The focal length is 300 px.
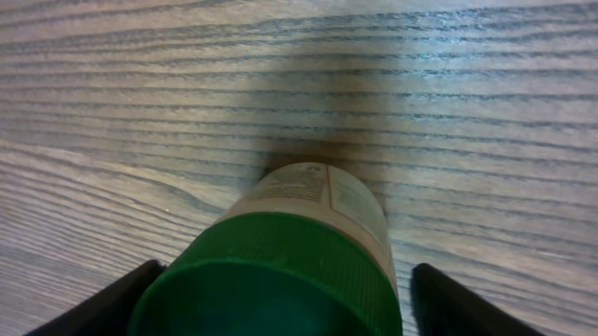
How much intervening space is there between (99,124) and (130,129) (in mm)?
18

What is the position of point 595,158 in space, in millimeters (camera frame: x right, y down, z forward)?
(115, -3, 116)

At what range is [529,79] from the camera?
114 mm

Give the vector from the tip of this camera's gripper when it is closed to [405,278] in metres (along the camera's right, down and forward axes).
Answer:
(0.053, 0.019, 0.049)

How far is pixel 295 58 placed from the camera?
0.425ft

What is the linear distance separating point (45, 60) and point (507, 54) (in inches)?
8.41

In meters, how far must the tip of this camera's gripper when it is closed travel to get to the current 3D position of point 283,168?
0.05

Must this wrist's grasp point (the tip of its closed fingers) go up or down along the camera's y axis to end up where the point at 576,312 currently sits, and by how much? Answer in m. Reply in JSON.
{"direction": "down", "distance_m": 0.029}

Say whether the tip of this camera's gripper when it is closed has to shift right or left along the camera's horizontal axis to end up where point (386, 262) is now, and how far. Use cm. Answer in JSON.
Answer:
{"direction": "right", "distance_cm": 2.7}

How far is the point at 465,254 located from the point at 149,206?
0.16 meters

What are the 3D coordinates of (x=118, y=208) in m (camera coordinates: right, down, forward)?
(-0.100, 0.024, 0.169)

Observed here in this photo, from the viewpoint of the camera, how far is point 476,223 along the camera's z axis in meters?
0.13

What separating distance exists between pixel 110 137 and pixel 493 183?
18.4 cm

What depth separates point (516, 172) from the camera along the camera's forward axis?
0.403 ft

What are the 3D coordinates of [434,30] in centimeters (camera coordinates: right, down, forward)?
(5.4, -5.3, 11.6)

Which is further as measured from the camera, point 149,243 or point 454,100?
point 149,243

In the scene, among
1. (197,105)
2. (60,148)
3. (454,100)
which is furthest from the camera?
(60,148)

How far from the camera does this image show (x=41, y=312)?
20.3 centimetres

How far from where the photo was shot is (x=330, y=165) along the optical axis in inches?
5.36

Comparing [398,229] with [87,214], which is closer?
[398,229]

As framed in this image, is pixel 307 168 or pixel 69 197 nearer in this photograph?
pixel 307 168

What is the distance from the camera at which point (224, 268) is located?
0.215 ft

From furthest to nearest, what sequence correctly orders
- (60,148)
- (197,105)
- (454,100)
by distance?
(60,148), (197,105), (454,100)

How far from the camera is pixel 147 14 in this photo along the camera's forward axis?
0.14 meters

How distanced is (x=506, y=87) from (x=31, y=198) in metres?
0.25

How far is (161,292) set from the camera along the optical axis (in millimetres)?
68

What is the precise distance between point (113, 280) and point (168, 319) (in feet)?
0.47
